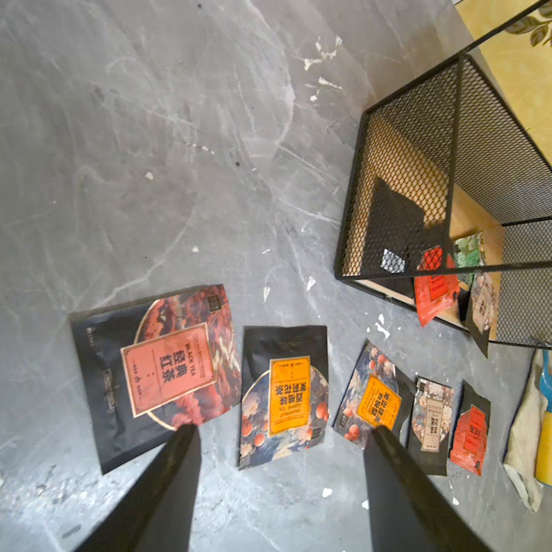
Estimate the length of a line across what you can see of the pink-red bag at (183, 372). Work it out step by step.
Real span ~ 9.1 cm
Edge pixels: (86, 394), (238, 361)
Span in pixels = sqrt((238 - 86)**2 + (394 - 361)**2) = 156 px
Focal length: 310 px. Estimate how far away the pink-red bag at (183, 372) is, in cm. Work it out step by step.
Depth = focal length * real span / span in pixels = 310 * 9.1 / 156 = 18.1 cm
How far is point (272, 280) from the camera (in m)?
0.236
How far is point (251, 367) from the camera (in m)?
0.222
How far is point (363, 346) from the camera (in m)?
0.289
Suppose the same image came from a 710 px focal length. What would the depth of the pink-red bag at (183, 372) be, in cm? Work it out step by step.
Depth = focal length * real span / span in pixels = 710 * 9.1 / 156 = 41.4 cm
